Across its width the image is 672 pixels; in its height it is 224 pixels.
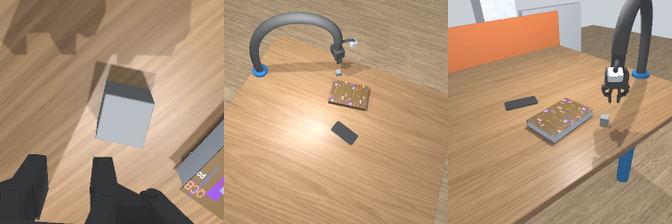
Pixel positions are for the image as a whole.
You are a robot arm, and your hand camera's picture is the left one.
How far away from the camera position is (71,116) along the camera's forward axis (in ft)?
0.768

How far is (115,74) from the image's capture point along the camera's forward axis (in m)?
0.223

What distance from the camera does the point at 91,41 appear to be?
0.215m

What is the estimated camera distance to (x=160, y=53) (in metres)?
0.218

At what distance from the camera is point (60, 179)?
25.3cm

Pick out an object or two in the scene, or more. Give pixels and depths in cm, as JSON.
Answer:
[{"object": "block", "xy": [124, 114], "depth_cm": 20.1}]

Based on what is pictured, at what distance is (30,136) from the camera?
240mm
